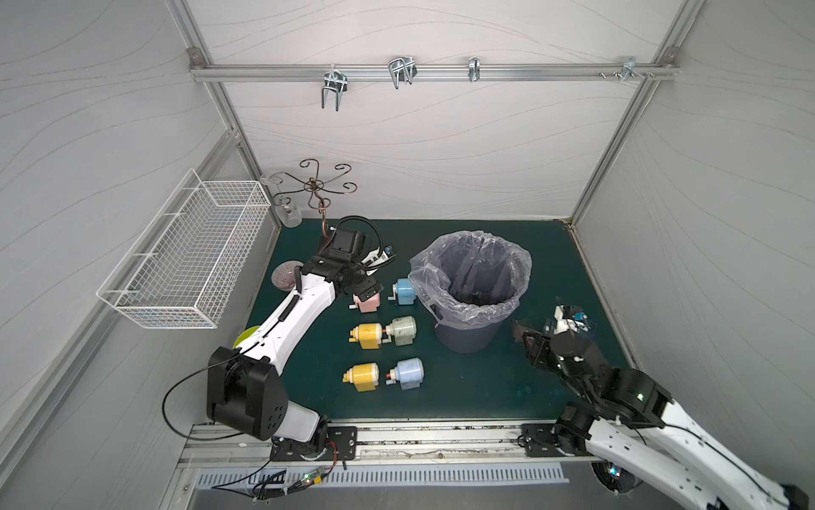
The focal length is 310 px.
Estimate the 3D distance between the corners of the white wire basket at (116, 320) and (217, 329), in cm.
16.6
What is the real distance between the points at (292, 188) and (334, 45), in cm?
39.3
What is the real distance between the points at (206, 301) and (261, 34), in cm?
66.6
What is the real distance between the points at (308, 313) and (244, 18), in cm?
75.1
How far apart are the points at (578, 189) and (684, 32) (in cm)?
50.7
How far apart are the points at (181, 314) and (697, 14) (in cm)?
129.0
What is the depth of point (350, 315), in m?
0.98
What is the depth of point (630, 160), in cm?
95.5
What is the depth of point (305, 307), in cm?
51.5
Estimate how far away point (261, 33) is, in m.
0.78
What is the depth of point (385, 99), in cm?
90.0
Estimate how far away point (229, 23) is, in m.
0.77
